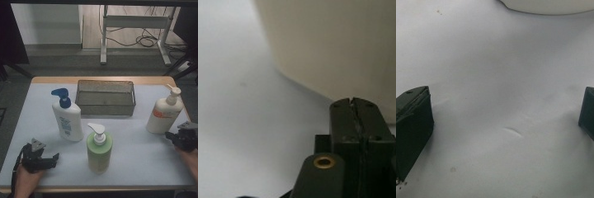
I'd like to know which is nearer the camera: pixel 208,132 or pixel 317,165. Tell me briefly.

Pixel 317,165 is nearer the lens.

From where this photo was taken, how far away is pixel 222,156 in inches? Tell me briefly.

Roughly 5 inches from the viewpoint.

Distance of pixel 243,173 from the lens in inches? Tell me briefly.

That's 5 inches.

